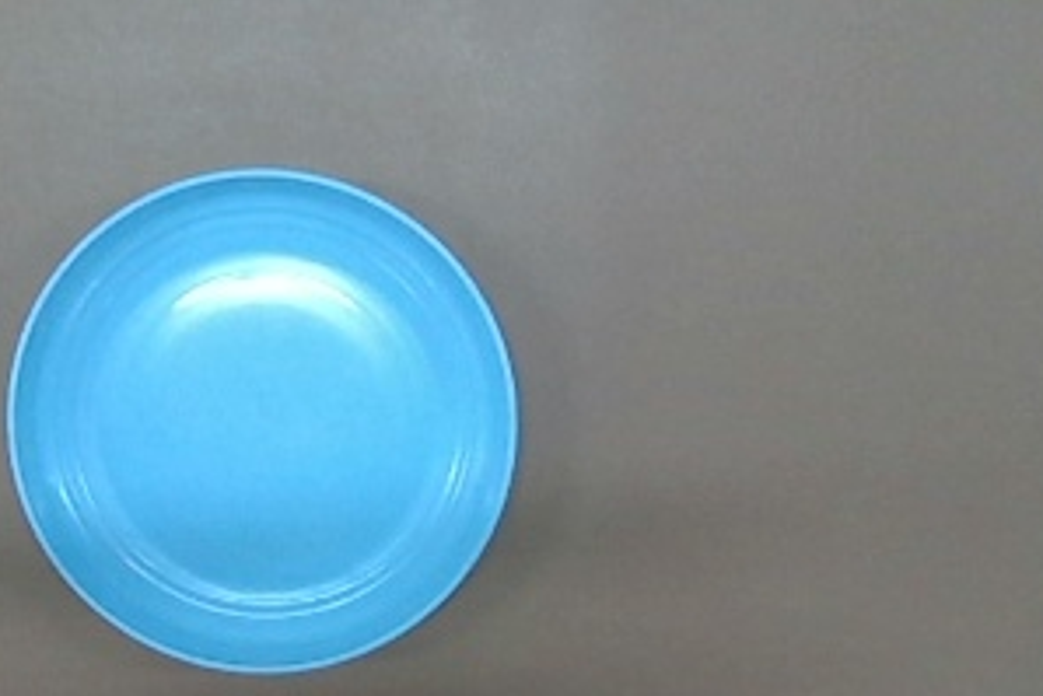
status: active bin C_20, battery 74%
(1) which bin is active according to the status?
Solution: bin C_20
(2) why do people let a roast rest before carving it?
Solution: resting helps the meat keep its juices when you cut it.
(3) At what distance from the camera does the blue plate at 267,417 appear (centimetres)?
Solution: About 54.4 cm.
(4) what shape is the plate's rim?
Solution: round, like a circle
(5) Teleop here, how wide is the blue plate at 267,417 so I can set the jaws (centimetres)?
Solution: About 19.7 cm.
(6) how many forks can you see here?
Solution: none at all
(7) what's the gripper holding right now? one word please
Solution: nothing
